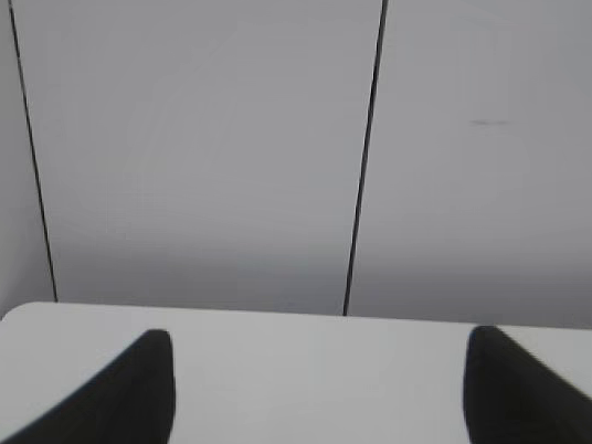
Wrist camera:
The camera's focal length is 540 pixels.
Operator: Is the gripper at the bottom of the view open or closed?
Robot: Open
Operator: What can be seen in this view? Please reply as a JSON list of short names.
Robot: ["white flat surface", "grey upright panels", "dark gripper fingers"]
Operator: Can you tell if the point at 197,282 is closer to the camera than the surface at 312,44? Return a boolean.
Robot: False
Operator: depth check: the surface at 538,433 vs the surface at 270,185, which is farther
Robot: surface at 270,185
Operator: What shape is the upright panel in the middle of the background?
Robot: It looks roughly rectangular, with straight sides.
